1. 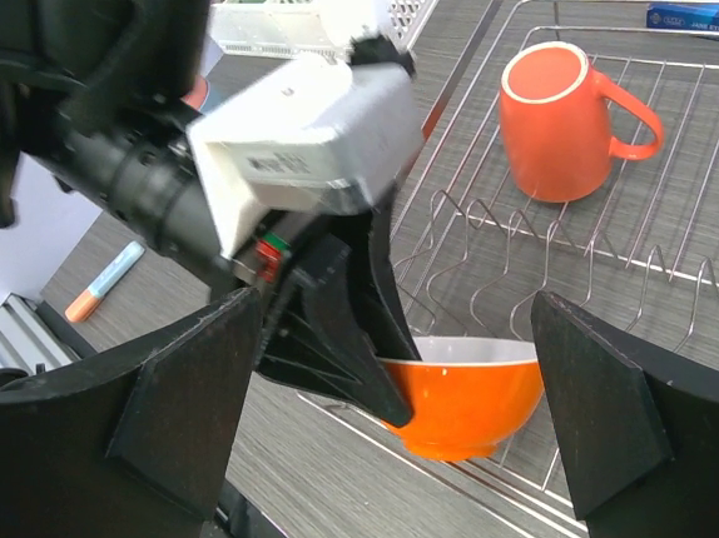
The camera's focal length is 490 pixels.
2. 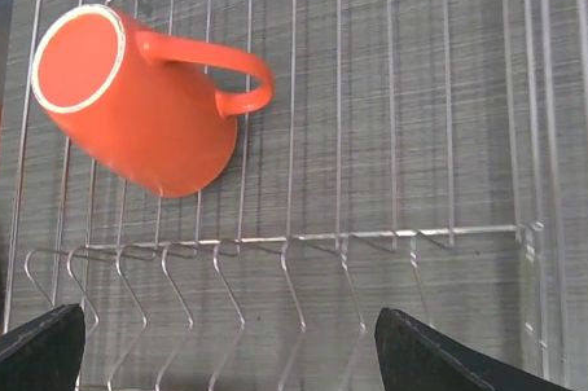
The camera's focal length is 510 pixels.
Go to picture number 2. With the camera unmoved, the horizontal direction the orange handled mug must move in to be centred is right.
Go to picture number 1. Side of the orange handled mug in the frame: right.
